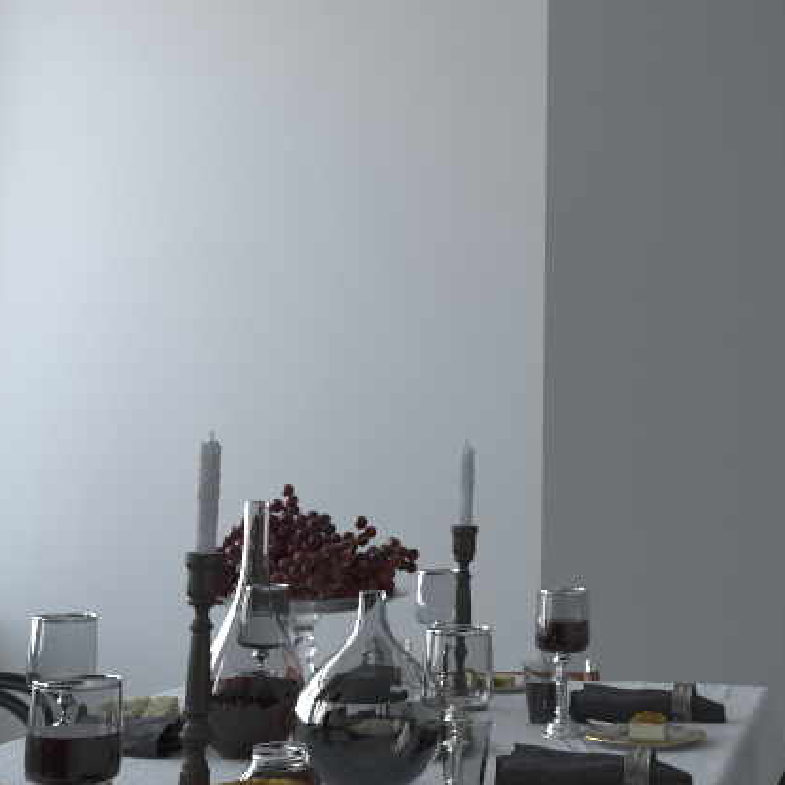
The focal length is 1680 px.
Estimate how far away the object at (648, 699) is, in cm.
273.5
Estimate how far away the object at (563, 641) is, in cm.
256.4
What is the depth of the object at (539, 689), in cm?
265.3
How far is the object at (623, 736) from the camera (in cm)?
248.9
